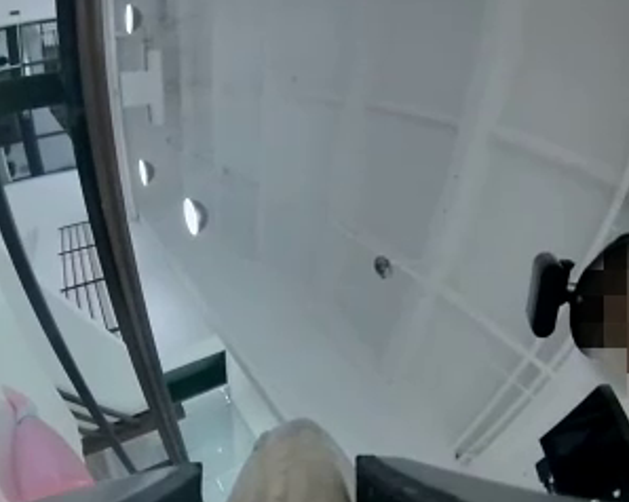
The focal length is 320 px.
Query: Is the camera more than 110 centimetres away from point (452, 311)?
Result: yep
Query: What's the camera-distance offset of point (437, 262) beyond point (5, 372)? Round it. Write numbers in words.
Result: two hundred thirty-three centimetres
Query: Is point (418, 195) at a shallower depth than point (68, 76)?
Result: nope
Query: Depth estimate for point (467, 433), please. Round it. Write numbers in words.
Result: two hundred forty-nine centimetres
Query: What distance is there between point (452, 311) and point (127, 427)? Round it. Write numbers in words.
Result: three hundred thirteen centimetres
